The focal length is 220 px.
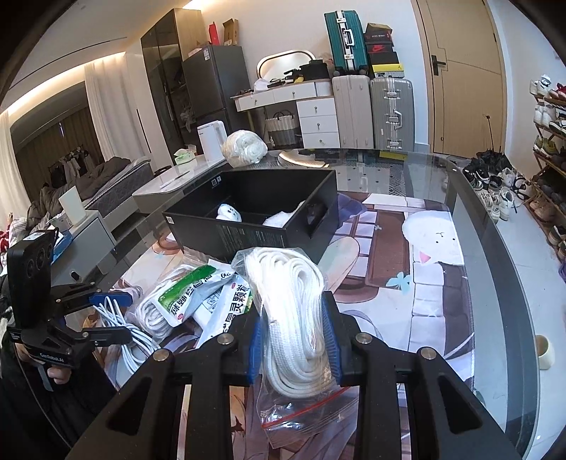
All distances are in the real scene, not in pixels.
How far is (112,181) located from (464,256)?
2086 mm

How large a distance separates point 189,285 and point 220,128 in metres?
1.18

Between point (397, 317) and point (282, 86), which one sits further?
point (282, 86)

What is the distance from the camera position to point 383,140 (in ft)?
5.04

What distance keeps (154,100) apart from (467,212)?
348.9 cm

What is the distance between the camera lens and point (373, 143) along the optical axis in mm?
1614

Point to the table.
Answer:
(495, 283)

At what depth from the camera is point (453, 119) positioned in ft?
4.74

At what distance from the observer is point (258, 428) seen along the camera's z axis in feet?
0.35

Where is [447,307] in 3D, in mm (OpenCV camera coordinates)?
(137, 56, 152)

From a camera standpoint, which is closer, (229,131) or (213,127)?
(213,127)

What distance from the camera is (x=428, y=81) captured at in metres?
1.32

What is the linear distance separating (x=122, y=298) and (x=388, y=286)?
0.973 ft

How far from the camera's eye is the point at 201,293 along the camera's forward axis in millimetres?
171

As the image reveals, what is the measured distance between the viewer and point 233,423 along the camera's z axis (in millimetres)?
110

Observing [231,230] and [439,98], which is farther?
[439,98]

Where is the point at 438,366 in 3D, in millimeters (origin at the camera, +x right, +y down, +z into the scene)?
(51, 43, 55)

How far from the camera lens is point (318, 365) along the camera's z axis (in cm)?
9.9

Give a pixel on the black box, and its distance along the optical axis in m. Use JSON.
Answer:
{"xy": [255, 216], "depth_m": 0.320}
